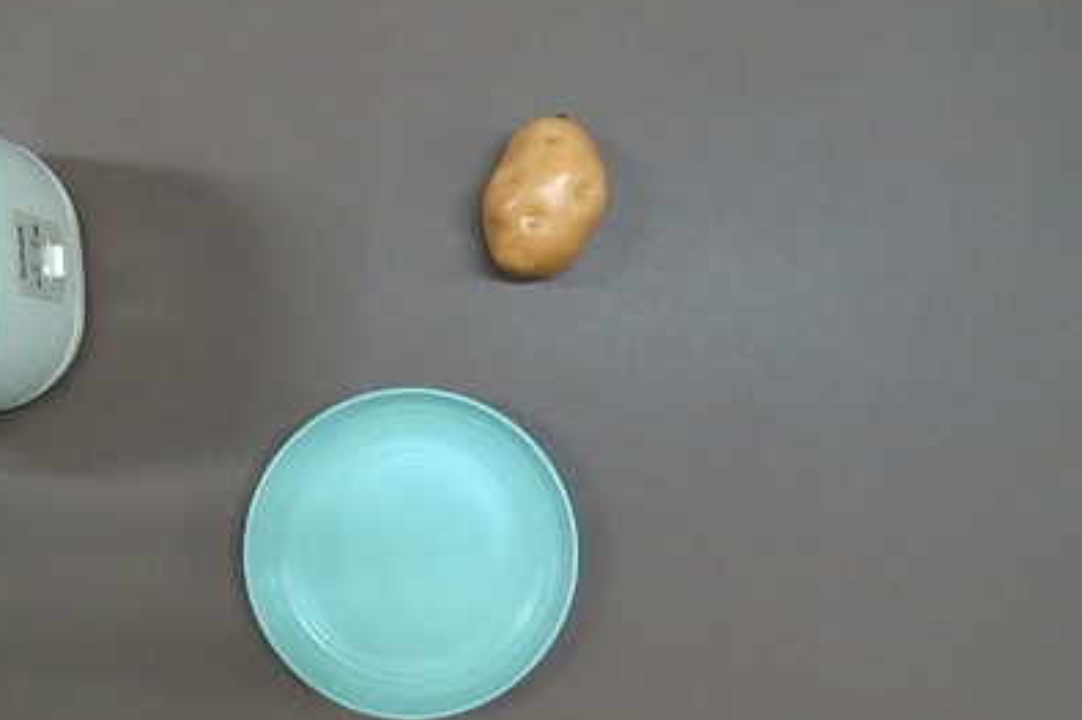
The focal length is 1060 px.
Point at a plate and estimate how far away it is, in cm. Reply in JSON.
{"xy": [414, 554], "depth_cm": 64.4}
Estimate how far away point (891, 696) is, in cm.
65.6
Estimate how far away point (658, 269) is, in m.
0.645
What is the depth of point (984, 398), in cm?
64.9
